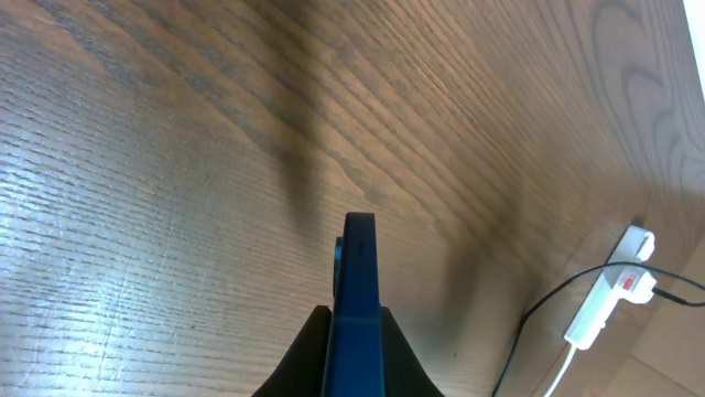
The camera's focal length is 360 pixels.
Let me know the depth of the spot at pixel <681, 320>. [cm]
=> 78.1 cm or so.
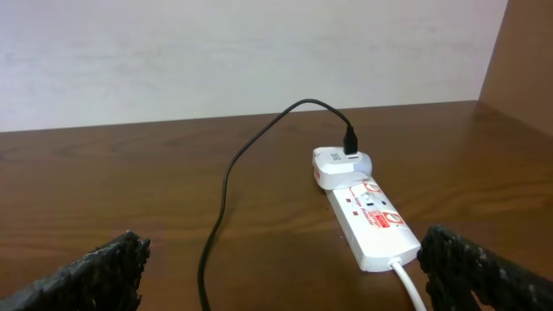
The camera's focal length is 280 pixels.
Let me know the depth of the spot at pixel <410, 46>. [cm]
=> 58.3 cm or so.
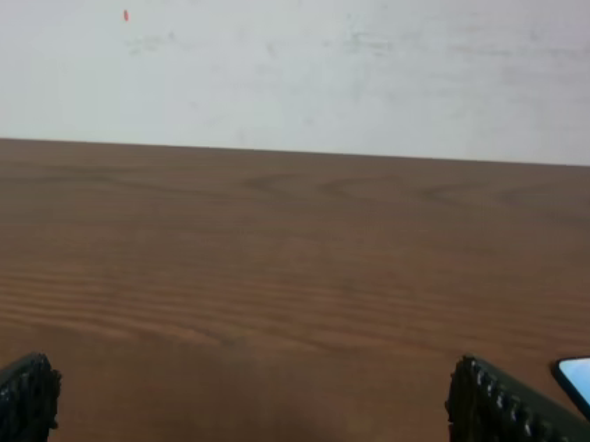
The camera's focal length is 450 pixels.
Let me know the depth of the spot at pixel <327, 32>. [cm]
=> 54.3 cm or so.
